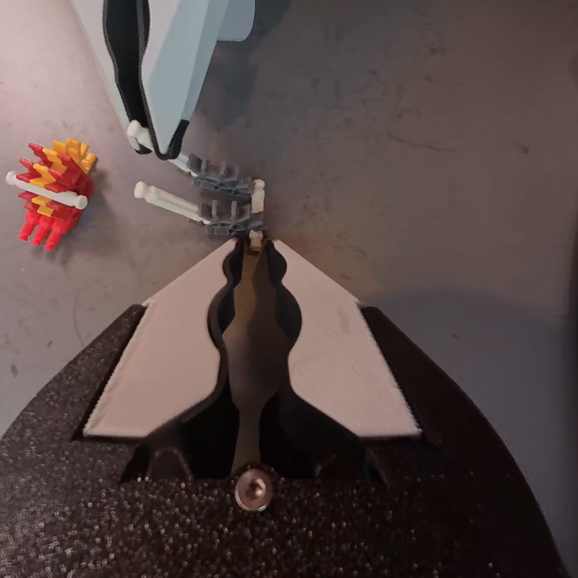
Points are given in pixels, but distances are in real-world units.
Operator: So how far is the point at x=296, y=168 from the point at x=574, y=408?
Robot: 6.4 inches
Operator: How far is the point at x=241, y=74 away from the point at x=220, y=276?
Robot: 5.0 inches
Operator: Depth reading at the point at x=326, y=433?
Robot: 2.7 inches
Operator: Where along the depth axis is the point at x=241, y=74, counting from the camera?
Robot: 6.7 inches
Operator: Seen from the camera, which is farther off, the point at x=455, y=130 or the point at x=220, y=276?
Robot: the point at x=455, y=130
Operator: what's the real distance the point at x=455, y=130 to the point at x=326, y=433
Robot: 6.9 inches
